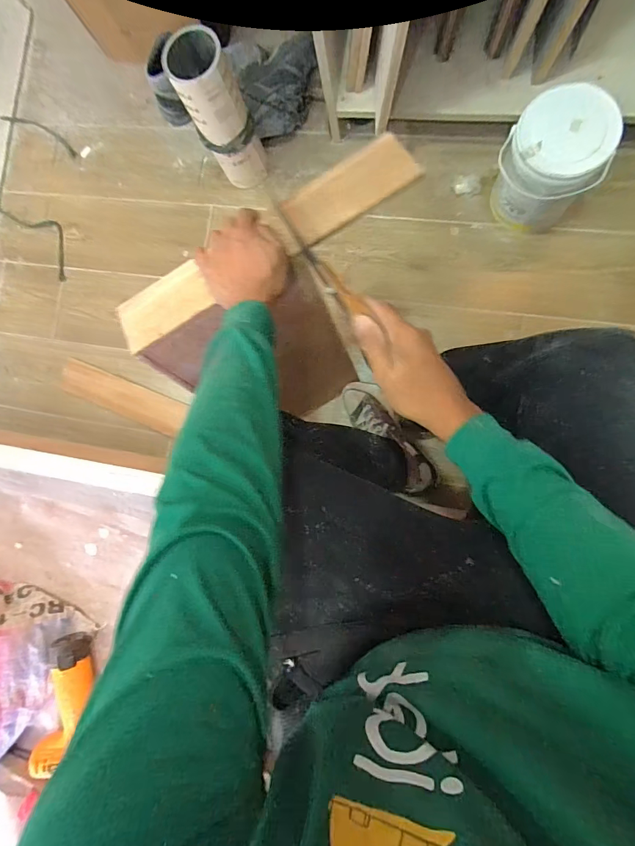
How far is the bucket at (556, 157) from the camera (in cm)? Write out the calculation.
Opposite edges: (592, 84), (520, 229)
Physical size ≈ 31.7 cm
Apparent size = √((592 − 520)² + (229 − 84)²) = 162 px
Focal length ≈ 400 px
Distance = focal length × physical size ÷ apparent size = 400 × 31.7 ÷ 162 = 78.3 cm
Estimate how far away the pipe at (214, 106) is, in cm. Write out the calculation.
Opposite edges: (178, 30), (259, 185)
Physical size ≈ 38.6 cm
Apparent size = √((259 − 178)² + (185 − 30)²) = 175 px
Distance = focal length × physical size ÷ apparent size = 400 × 38.6 ÷ 175 = 88.2 cm
